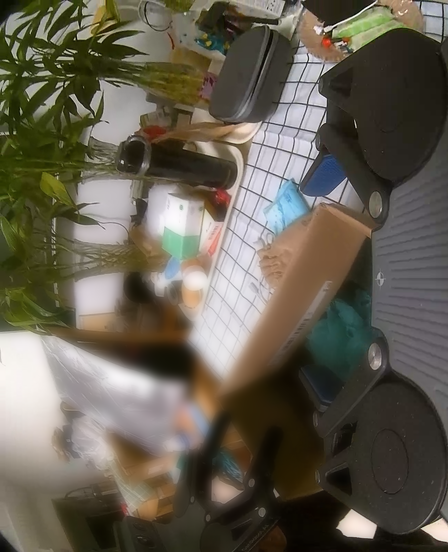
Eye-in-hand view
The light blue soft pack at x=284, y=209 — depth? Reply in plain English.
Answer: Around 0.396 m.
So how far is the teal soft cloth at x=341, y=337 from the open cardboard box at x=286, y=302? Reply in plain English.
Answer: Around 0.075 m.
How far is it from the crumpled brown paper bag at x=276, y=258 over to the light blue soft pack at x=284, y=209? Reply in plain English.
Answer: Somewhere around 0.081 m.
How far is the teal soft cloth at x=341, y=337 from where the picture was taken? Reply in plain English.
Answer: I'd estimate 0.244 m.
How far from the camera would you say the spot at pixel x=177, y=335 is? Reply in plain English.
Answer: Roughly 0.931 m from the viewpoint.
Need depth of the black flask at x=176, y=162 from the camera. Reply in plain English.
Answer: I'd say 0.424 m.
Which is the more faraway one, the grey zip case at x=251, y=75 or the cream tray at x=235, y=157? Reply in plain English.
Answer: The farther one is the cream tray.
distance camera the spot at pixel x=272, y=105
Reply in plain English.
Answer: I'd say 0.394 m.
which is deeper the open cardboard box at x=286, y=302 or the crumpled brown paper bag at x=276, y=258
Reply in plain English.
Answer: It's the crumpled brown paper bag.
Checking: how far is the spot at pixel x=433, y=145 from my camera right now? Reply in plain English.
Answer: 0.034 m.
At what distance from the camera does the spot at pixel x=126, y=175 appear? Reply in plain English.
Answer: It's about 0.509 m away.
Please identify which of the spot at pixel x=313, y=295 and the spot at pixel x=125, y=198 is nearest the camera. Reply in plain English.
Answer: The spot at pixel x=313, y=295 is closer.
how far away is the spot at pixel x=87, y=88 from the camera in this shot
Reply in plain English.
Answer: Maybe 0.349 m.
